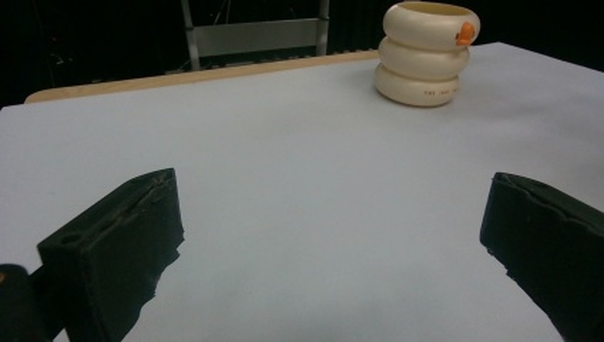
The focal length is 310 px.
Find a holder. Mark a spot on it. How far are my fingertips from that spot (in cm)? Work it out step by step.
Where the fingertips would meet: at (328, 191), depth ~ 11.4 cm
Holder: at (426, 50), depth ~ 32.6 cm
Ahead = object depth - fingertip depth = 32.6 - 11.4 = 21.2 cm
Right of the fingertips ~ 12.2 cm
Down from the fingertips ~ -13.5 cm
Distance = sqrt(ahead**2 + right**2 + down**2) = sqrt(21.2**2 + 12.2**2 + (-13.5)**2) = 27.9 cm
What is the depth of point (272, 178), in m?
0.25
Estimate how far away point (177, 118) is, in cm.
32.6
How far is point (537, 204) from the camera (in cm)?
7.1
